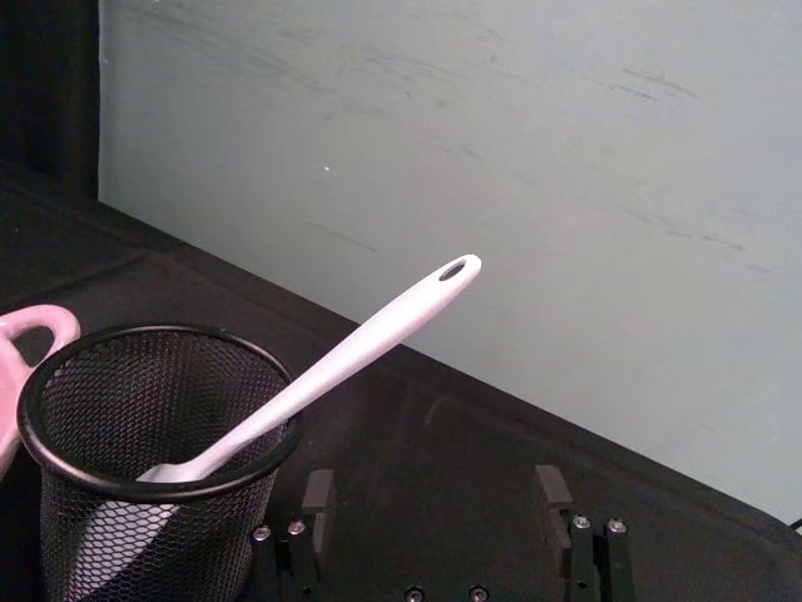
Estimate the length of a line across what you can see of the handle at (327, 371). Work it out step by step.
Actual size: about 13.3 cm
Opposite edges: (192, 474), (479, 258)
Size in pixels = sqrt((479 - 192)^2 + (474 - 258)^2) = 359 px
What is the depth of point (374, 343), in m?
0.168
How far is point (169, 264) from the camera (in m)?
0.436
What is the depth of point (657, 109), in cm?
58.6
